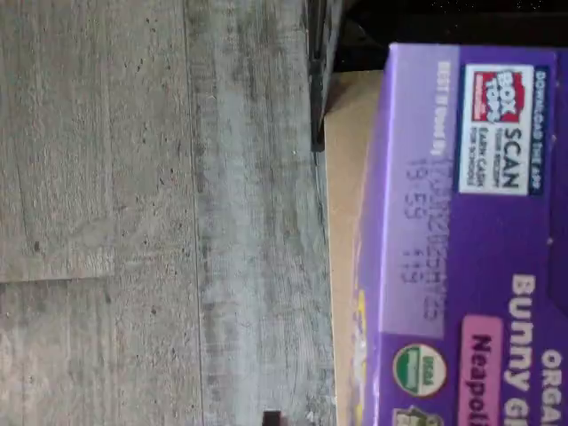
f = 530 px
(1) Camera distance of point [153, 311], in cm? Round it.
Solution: Roughly 37 cm
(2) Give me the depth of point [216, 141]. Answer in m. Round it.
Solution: Roughly 0.38 m
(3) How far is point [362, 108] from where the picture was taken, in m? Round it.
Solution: Roughly 0.31 m
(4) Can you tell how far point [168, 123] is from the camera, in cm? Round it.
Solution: Roughly 38 cm
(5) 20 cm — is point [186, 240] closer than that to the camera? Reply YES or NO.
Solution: NO
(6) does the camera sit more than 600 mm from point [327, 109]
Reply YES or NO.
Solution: NO
